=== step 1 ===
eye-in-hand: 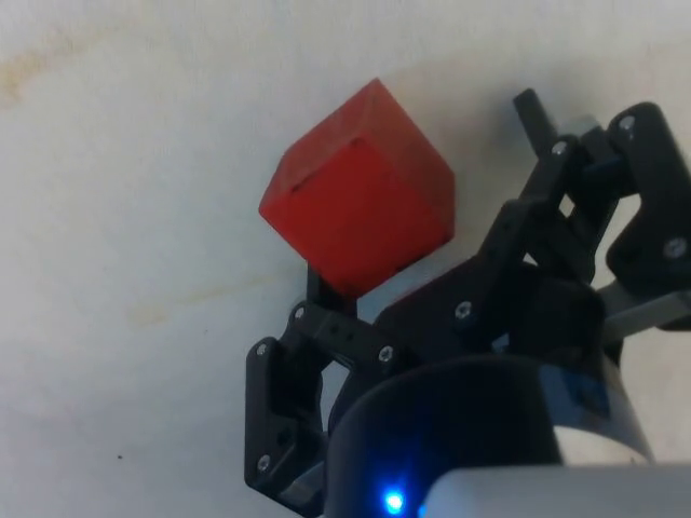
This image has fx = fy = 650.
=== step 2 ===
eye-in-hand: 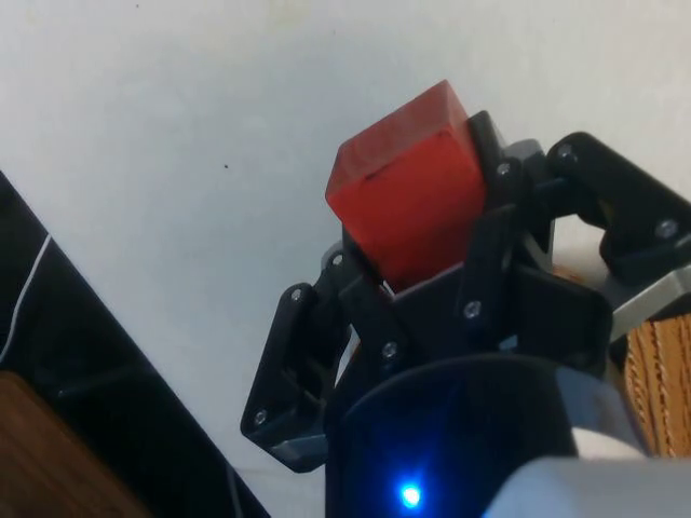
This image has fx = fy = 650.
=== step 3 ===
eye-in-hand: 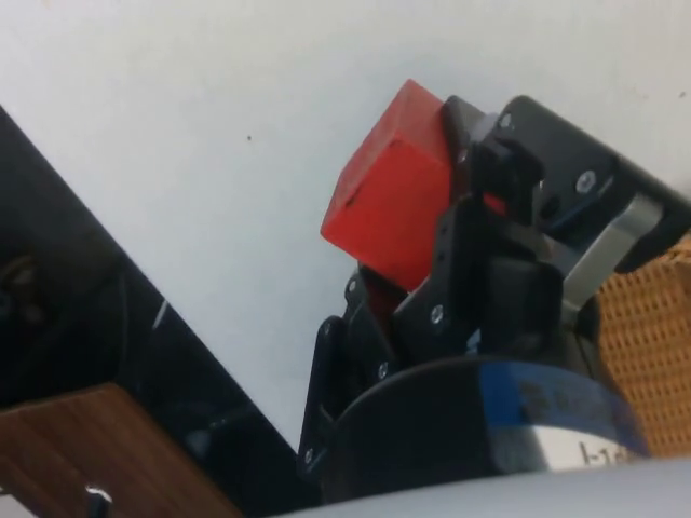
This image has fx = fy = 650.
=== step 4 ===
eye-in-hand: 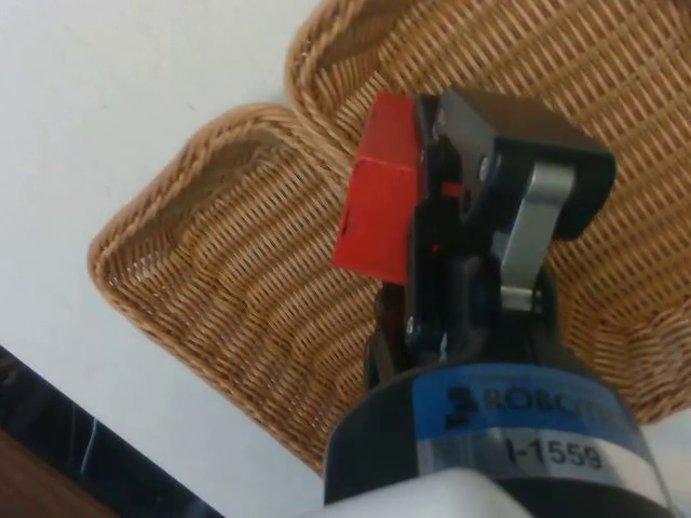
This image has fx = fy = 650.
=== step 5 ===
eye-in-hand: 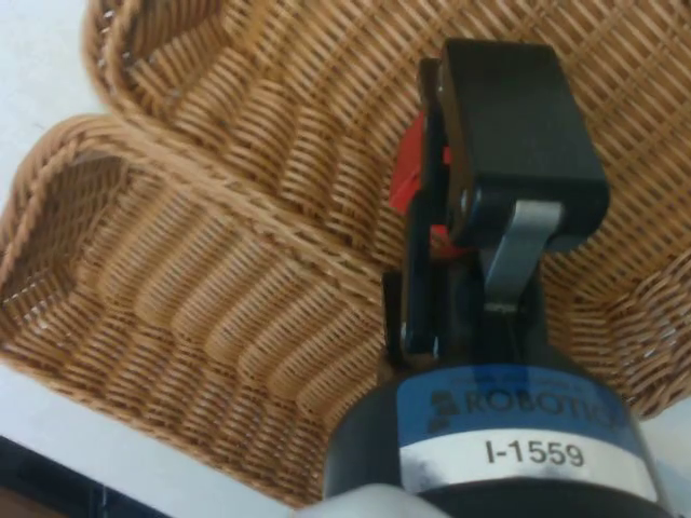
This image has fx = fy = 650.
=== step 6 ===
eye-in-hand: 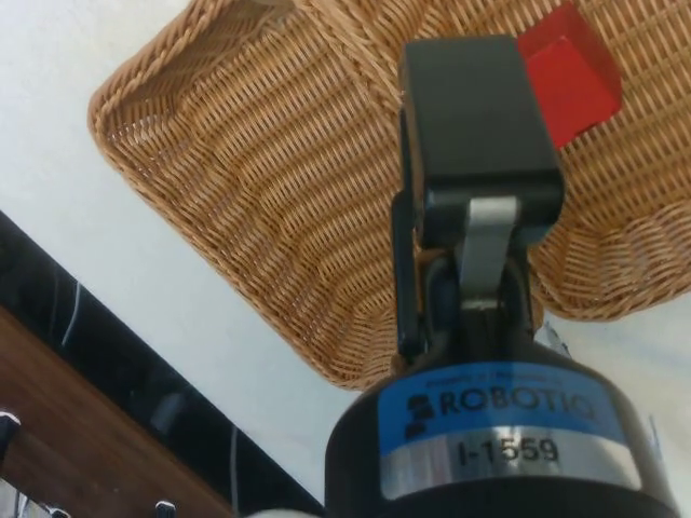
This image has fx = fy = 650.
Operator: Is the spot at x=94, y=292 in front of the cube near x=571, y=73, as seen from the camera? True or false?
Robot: false
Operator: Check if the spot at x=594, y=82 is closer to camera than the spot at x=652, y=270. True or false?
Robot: true
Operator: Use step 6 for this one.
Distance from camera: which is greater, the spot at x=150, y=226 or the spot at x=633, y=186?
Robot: spot at x=150, y=226
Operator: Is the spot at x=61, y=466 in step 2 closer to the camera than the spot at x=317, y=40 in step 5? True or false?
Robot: false
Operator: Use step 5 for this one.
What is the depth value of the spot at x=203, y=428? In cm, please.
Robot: 41.9
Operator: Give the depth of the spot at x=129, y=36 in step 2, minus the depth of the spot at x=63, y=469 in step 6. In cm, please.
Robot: -58.5
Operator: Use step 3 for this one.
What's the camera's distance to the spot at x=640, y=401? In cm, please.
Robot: 46.2
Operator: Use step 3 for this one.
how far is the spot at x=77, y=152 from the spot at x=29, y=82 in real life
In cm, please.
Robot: 5.5
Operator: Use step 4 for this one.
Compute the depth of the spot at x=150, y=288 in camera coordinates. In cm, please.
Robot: 44.9
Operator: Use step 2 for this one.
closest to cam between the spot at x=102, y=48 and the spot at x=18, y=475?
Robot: spot at x=102, y=48
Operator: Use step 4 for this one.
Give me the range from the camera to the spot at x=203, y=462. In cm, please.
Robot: 62.9
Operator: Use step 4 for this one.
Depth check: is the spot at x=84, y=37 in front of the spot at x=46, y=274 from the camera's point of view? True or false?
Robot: true
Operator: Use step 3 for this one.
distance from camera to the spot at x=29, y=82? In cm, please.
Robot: 45.5
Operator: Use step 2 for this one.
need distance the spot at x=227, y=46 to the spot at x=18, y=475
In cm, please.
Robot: 67.6
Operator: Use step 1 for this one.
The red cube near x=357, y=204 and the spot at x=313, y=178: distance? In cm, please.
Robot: 1.7
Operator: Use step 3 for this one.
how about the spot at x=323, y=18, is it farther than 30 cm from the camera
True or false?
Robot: true
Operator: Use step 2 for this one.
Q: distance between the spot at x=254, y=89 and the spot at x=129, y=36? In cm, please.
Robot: 8.1
